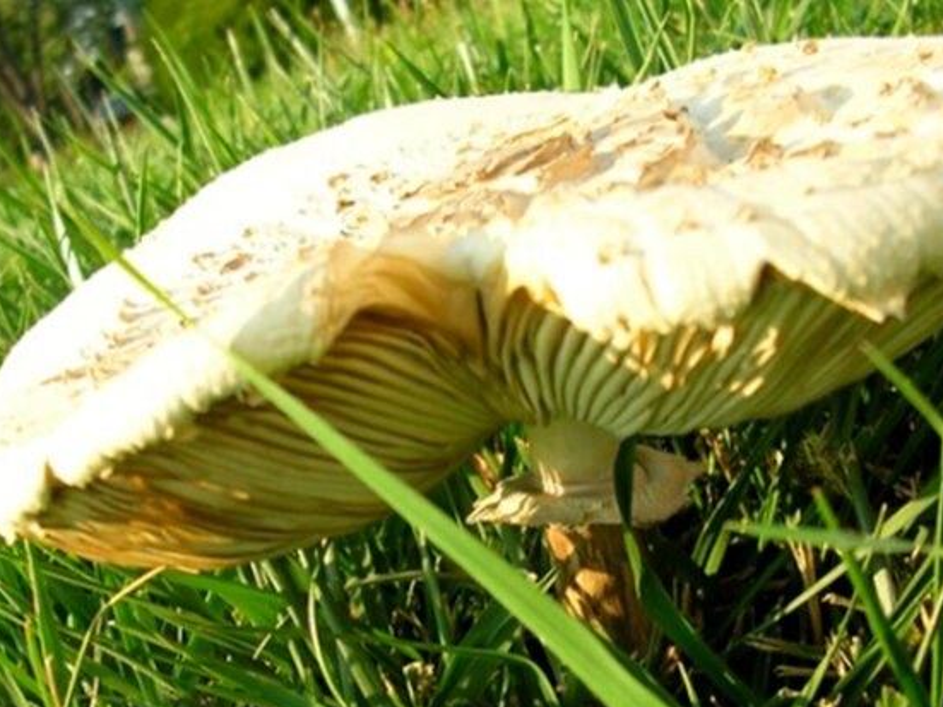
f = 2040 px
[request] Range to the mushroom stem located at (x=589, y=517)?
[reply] 0.313m.
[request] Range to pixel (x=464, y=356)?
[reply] 0.272m.
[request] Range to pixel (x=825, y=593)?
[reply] 0.330m.
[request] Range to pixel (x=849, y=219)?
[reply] 0.231m.
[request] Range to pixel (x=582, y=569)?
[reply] 0.337m.
